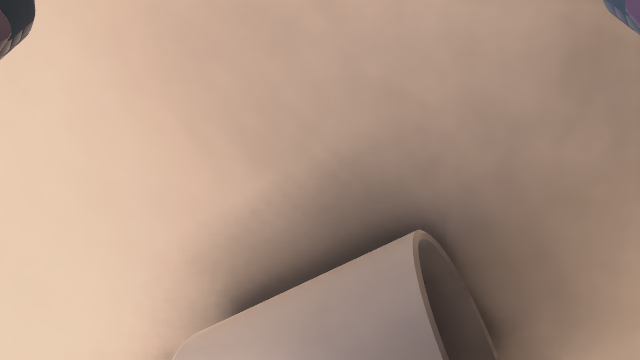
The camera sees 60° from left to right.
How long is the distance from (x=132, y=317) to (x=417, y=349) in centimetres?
16.1

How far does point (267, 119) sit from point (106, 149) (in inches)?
2.88

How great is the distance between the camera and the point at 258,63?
21.9 centimetres

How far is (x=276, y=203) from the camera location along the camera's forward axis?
239 millimetres

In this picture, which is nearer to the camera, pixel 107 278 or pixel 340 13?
pixel 340 13

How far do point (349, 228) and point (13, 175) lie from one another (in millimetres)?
153

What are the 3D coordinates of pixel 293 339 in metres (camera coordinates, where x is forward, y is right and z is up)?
(0.185, -0.009, -0.053)

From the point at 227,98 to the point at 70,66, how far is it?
67 mm

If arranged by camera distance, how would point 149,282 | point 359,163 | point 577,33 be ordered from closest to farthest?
point 577,33 < point 359,163 < point 149,282

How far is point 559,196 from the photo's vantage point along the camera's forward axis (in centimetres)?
22.1

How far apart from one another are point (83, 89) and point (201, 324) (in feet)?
0.391

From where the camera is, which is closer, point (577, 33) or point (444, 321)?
point (577, 33)

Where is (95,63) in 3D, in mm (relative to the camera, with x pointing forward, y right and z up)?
(228, -92, 48)

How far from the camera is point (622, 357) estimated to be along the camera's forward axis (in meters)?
0.242

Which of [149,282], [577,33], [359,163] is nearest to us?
[577,33]

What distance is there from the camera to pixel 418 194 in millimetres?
229

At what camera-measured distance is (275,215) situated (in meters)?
0.241

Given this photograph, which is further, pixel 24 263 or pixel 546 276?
pixel 24 263

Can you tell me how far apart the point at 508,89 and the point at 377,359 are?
0.111 meters

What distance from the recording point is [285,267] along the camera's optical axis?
249mm

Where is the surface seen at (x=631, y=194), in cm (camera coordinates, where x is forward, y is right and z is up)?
(21.7, 12.1, -0.6)

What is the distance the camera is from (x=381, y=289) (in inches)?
7.01

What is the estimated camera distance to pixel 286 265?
0.816 feet
